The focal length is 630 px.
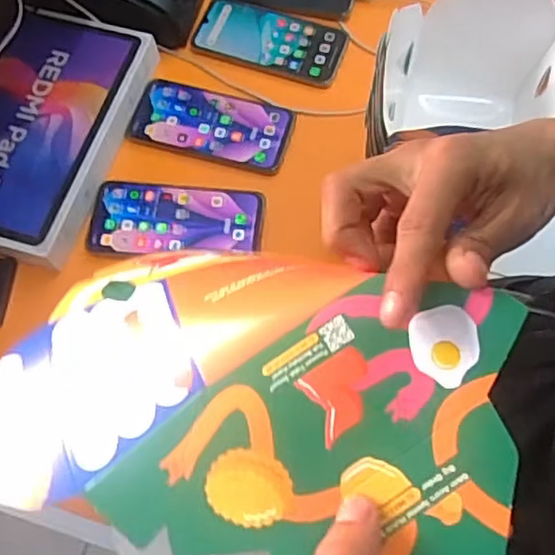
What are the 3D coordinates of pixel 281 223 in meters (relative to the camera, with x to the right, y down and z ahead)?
(0.003, -0.055, 0.635)

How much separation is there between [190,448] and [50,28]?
1.892 ft

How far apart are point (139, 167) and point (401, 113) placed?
11.77 inches

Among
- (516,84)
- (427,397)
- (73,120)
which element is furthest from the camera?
(73,120)

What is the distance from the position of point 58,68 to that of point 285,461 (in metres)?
0.547

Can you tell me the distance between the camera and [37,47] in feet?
2.170

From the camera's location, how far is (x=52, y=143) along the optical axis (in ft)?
2.062

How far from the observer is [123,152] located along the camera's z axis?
669 millimetres

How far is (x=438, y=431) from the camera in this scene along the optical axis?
24.7 cm

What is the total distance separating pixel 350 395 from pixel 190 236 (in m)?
0.398

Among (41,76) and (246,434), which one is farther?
(41,76)

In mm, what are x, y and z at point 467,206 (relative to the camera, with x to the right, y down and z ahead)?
(84, -32, 277)

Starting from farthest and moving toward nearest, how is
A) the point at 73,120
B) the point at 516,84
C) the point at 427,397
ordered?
the point at 73,120 > the point at 516,84 > the point at 427,397

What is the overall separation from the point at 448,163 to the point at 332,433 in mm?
120

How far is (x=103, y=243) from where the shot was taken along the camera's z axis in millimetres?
630

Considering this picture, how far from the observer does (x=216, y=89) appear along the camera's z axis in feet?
2.256

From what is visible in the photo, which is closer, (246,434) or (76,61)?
(246,434)

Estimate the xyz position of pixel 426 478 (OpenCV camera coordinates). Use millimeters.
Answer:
(55, 73, 246)

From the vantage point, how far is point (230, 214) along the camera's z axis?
2.074ft

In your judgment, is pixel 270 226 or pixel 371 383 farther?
pixel 270 226

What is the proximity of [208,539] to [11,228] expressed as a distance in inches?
17.26

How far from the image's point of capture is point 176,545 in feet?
0.833

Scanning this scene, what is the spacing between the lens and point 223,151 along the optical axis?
2.158 ft
